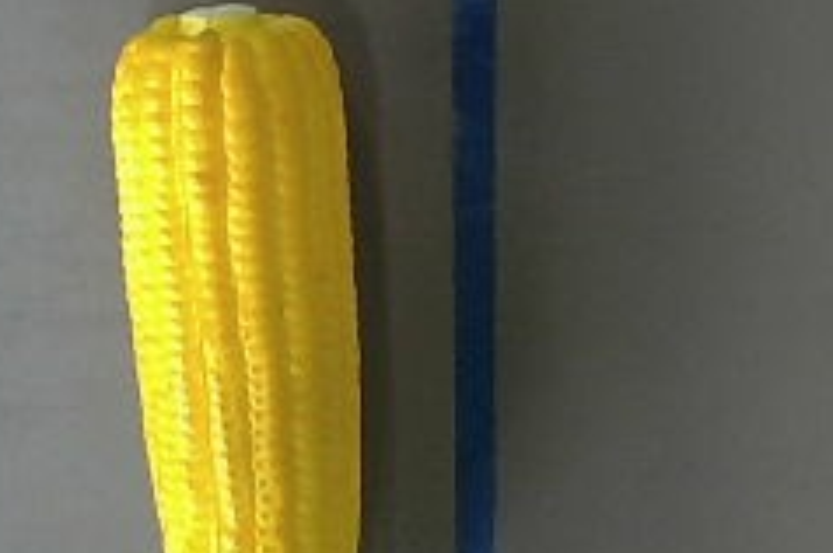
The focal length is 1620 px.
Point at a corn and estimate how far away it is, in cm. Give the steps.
Position in the image: (225, 92)
Edges: (146, 407), (359, 390)
Span in the image = √((359 − 146)² + (407 − 390)²) = 214 px
Actual span ≈ 4.6 cm
Depth = focal length × actual span / span in the image = 1620 × 4.6 / 214 = 34.8 cm
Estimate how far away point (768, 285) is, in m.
0.386
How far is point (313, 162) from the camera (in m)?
0.335
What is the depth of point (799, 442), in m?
0.395
